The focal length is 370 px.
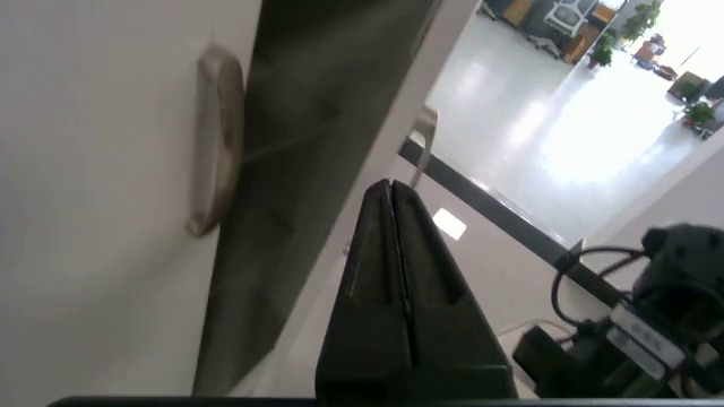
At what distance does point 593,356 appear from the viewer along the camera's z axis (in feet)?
0.933

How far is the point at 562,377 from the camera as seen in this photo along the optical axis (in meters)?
0.289

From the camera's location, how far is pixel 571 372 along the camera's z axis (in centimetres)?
28.6

